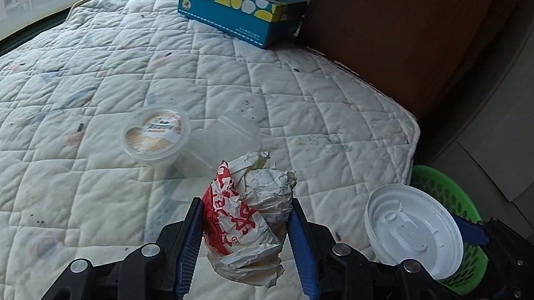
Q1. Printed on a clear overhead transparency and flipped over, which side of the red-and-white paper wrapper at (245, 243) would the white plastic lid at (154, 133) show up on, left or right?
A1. right

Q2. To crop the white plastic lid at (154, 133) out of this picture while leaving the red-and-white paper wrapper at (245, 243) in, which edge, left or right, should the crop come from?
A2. left

